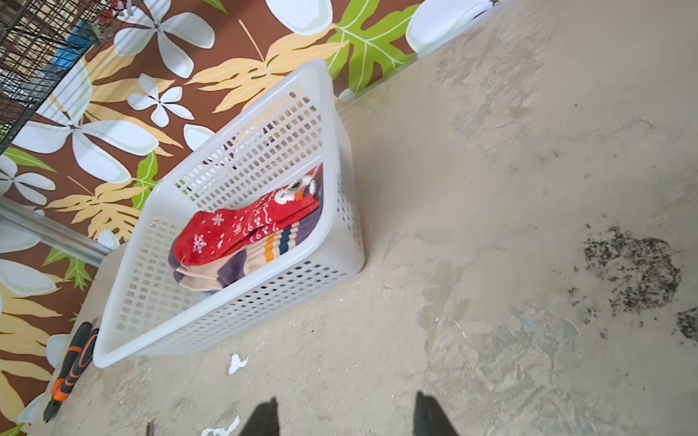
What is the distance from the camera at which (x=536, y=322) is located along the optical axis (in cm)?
27.3

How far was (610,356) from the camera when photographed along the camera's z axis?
0.24m

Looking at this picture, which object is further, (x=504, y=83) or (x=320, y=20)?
(x=320, y=20)

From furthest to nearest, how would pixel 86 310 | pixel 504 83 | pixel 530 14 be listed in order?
pixel 86 310, pixel 530 14, pixel 504 83

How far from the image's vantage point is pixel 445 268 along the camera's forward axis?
335 mm

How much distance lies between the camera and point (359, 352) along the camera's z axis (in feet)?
1.14

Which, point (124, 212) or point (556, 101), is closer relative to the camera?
point (556, 101)

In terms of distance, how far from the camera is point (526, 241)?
0.30 m

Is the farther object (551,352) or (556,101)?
(556,101)

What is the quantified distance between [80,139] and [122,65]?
19.9cm

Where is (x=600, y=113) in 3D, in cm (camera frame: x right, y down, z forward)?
(20.7, -8.1, 31.6)

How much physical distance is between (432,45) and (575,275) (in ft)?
1.24

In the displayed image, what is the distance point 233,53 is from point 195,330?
0.36 m

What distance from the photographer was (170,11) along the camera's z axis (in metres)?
0.50

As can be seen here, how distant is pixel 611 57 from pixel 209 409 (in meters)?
0.52

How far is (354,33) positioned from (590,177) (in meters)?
0.36

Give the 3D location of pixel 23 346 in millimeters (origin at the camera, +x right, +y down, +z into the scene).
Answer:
(-661, 241, 770)

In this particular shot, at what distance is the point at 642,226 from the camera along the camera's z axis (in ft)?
0.86

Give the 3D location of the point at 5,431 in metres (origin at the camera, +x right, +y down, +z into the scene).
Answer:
(-0.640, 0.369, 0.710)

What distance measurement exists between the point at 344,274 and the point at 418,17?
0.34 meters

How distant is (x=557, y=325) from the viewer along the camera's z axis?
0.869ft

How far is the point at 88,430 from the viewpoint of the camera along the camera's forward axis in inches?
22.35

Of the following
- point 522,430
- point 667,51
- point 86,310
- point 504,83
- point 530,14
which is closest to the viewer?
point 522,430
